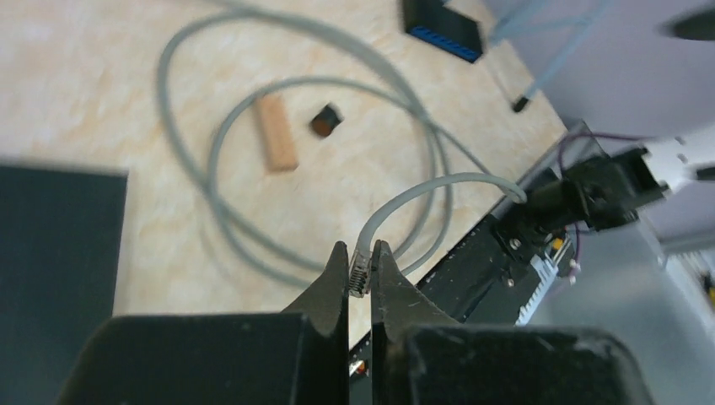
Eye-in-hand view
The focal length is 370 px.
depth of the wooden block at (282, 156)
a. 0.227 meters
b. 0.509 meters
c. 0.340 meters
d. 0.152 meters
c. 0.340 meters
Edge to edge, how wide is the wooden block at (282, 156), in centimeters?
2.6 centimeters.
